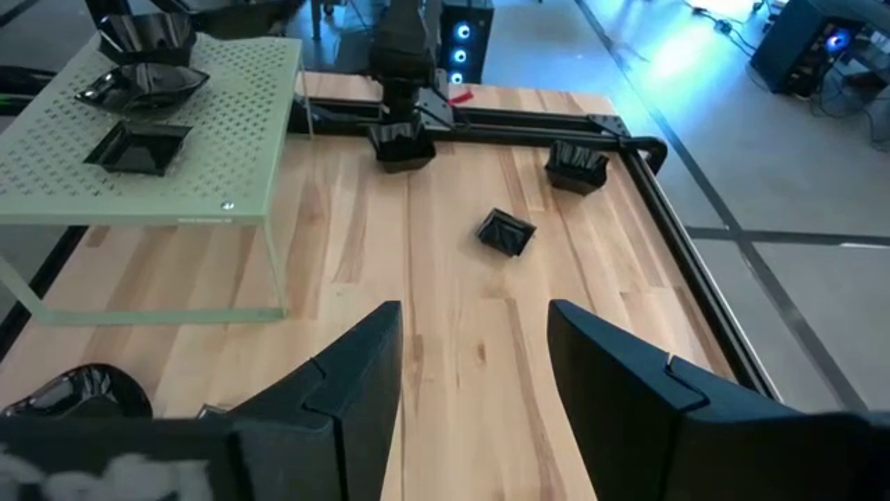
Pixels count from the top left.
1. From the wrist cam's point of view, where is the square mini plate seen at (136, 148) relative to the gripper's aim, horizontally and vertically in centimetres?
Left by 26.8 centimeters, up by 0.1 centimeters
2. Depth estimate for the square mini plate seen at (136, 148), please. [centimetres]
Roughly 37.6 centimeters
